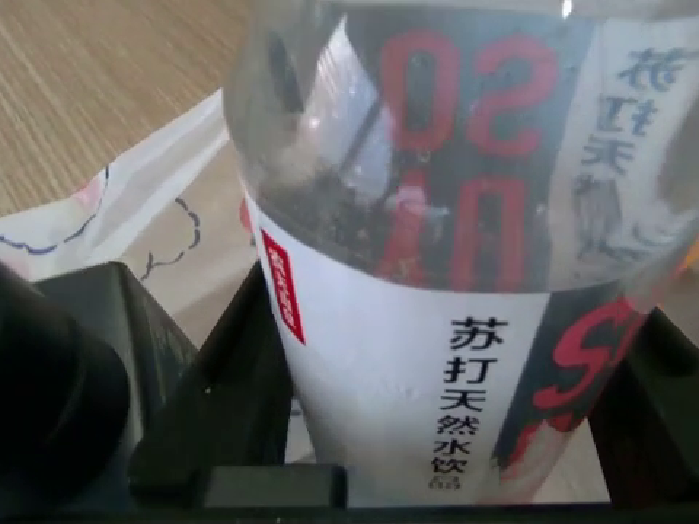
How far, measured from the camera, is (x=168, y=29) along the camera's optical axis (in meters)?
0.272

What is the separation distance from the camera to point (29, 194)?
21.2cm

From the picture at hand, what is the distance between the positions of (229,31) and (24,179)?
13.4cm

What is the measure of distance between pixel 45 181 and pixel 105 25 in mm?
112

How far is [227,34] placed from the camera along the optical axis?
272 mm

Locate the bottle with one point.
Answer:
(485, 219)

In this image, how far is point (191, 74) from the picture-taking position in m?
0.253

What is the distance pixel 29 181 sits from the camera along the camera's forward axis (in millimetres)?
216

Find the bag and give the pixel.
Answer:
(109, 204)

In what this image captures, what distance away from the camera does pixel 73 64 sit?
255 millimetres

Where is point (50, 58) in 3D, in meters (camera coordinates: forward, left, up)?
(0.257, 0.157, 0.107)

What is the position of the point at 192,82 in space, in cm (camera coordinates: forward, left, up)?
(25.1, 8.1, 9.4)

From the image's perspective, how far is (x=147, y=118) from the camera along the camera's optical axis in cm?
23.7

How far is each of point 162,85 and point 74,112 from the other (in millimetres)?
43

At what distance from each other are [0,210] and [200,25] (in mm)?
145

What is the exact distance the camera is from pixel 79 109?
238 mm
